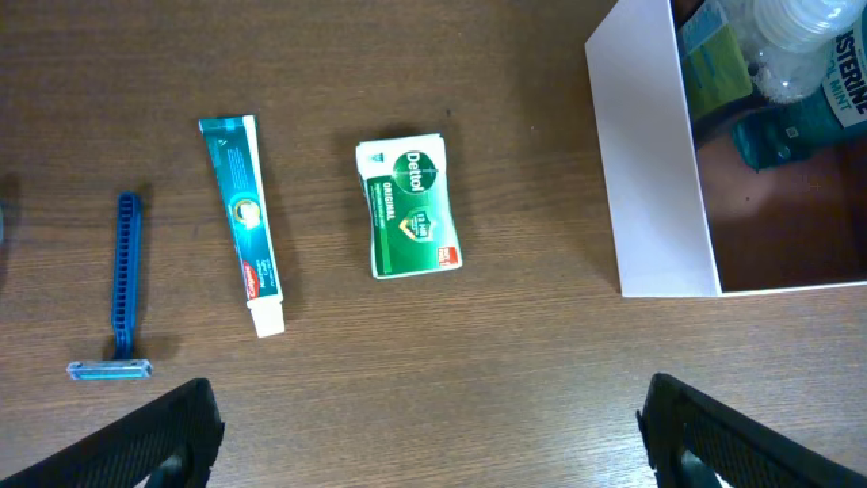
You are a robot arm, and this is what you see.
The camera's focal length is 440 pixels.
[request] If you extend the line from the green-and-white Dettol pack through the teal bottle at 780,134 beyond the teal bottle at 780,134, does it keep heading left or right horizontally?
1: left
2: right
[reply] 2
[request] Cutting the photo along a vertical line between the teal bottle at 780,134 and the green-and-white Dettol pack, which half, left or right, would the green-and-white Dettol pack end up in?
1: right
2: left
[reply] 2
